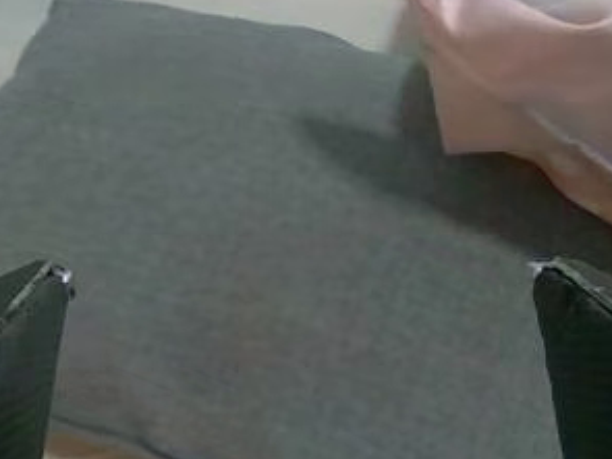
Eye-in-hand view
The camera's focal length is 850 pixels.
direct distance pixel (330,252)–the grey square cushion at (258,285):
3 centimetres
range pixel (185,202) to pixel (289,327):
7 centimetres
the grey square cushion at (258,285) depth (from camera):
34 centimetres
